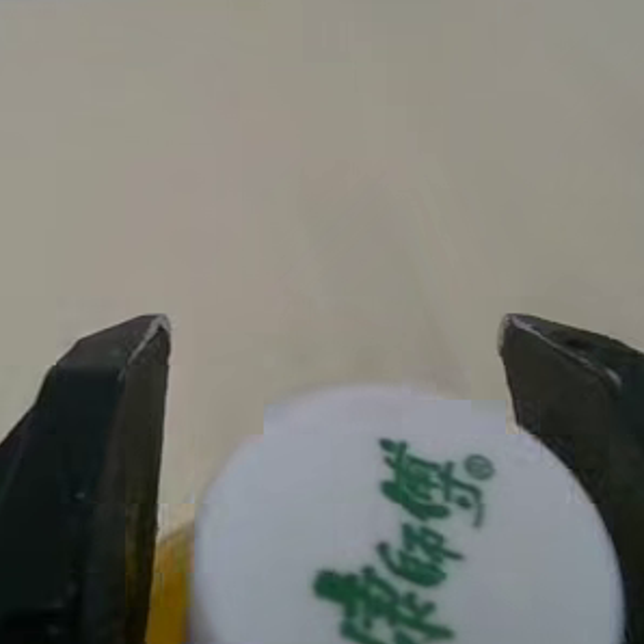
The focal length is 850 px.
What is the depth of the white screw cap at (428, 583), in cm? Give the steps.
Real size ≈ 3.2 cm
Endpoints: (193, 580), (621, 586)
Size in pixels = √((621 − 193)² + (586 − 580)²) = 428 px
Distance from the camera = focal length × real size / size in pixels = 850 × 3.2 / 428 = 6.4 cm
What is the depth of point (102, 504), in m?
0.064
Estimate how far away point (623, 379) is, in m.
0.076
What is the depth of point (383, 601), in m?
0.061
